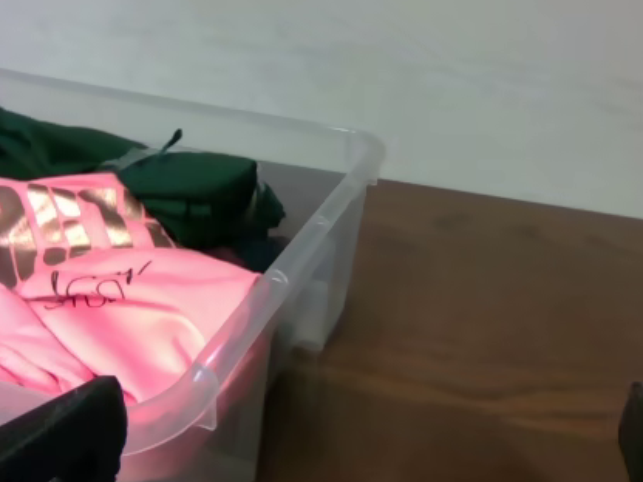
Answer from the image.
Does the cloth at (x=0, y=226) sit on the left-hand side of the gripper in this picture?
yep
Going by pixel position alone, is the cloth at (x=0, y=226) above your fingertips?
yep
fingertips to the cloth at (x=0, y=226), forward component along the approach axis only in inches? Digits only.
5.3
